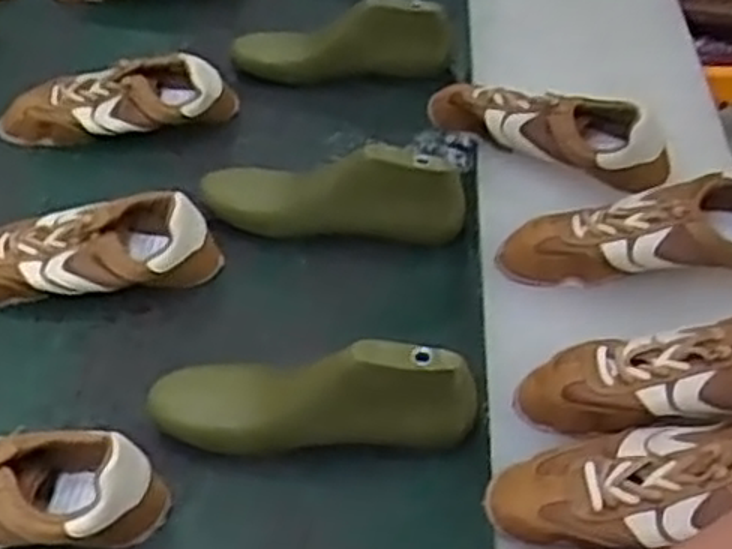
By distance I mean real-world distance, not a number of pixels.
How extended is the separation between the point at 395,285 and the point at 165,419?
0.231m

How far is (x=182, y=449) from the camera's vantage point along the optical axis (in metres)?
0.758

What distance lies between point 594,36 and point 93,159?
0.621 m

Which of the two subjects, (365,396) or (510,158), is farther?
(510,158)

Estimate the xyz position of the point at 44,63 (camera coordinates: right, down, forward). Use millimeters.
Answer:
(-379, -249, 1185)

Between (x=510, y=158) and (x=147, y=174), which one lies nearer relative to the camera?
(x=510, y=158)

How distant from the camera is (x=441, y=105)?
0.964m

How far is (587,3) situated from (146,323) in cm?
70.7

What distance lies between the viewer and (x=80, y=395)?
824 millimetres

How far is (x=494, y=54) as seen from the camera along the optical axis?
118.2 centimetres

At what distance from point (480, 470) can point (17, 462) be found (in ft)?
1.087

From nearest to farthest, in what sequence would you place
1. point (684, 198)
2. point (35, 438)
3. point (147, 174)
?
point (35, 438), point (684, 198), point (147, 174)

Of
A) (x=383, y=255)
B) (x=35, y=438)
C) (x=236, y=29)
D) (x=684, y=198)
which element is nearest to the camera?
(x=35, y=438)

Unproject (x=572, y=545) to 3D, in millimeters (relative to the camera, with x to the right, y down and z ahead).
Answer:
(130, 171, 617)

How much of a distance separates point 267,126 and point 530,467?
1.804 feet

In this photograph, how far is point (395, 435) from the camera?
2.414 ft

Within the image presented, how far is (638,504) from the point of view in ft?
2.016

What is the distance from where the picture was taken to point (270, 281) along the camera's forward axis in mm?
865

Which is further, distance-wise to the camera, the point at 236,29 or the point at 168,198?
the point at 236,29

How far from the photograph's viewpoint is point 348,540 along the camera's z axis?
2.349ft

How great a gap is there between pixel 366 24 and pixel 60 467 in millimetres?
580

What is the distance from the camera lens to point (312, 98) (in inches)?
43.75

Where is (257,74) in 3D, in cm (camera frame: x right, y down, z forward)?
(-12.4, -22.8, 113.4)
